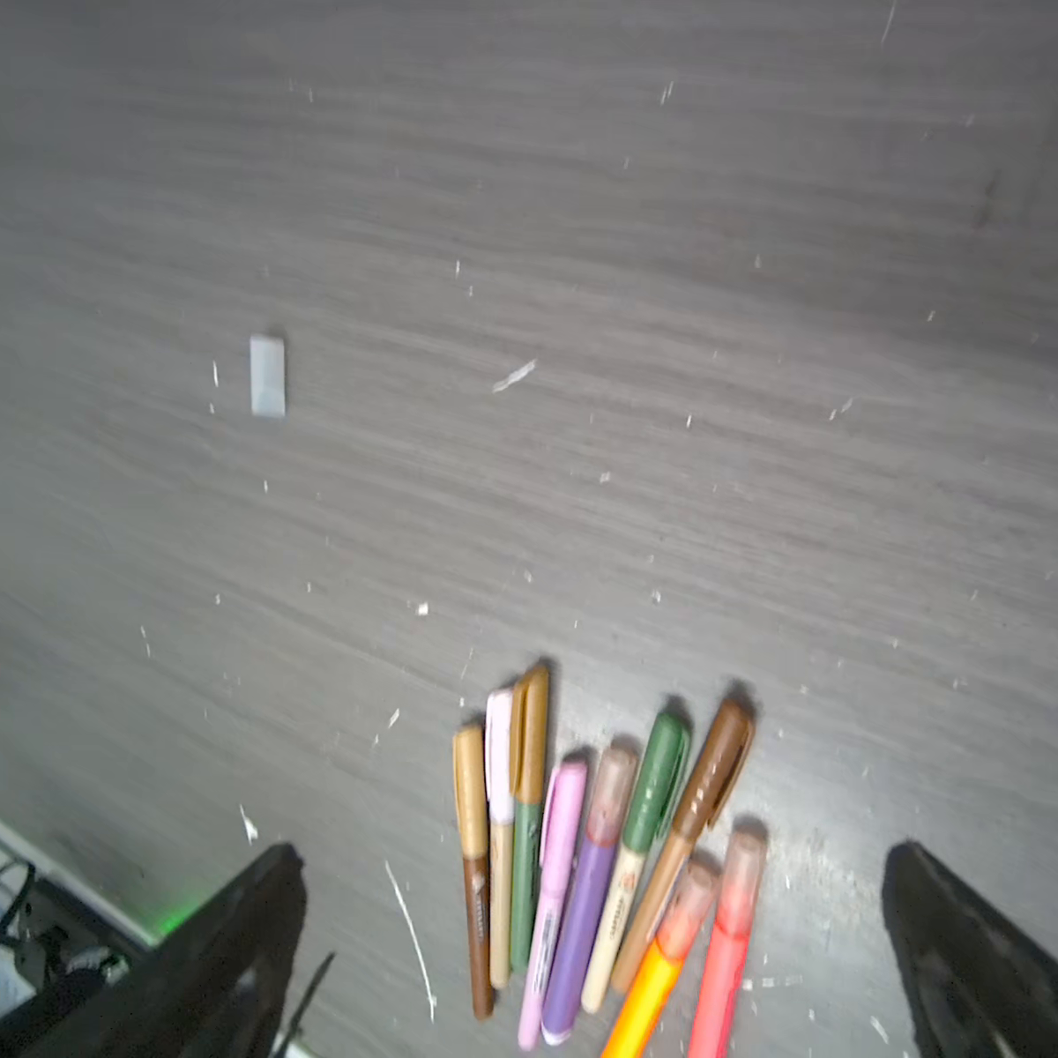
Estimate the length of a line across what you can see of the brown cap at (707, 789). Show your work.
Real size ≈ 5.9 cm
Opposite edges: (686, 838), (744, 706)
Size in pixels = √((744 − 686)² + (838 − 706)²) = 144 px
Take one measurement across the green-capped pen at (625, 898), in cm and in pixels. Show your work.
Real size ≈ 13.9 cm
Opposite edges: (594, 1011), (677, 717)
Size in pixels = √((677 − 594)² + (1011 − 717)²) = 305 px
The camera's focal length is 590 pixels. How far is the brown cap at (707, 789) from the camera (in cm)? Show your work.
Distance = focal length × real size / size in pixels = 590 × 5.9 / 144 = 24.2 cm
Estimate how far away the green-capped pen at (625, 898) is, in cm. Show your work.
Distance = focal length × real size / size in pixels = 590 × 13.9 / 305 = 26.9 cm
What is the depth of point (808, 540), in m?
0.237
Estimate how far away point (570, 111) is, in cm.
26.1
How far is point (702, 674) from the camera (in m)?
0.255
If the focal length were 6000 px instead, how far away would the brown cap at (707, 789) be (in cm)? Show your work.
Distance = focal length × real size / size in pixels = 6000 × 5.9 / 144 = 245.8 cm
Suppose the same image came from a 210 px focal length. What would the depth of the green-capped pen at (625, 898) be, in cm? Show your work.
Distance = focal length × real size / size in pixels = 210 × 13.9 / 305 = 9.6 cm
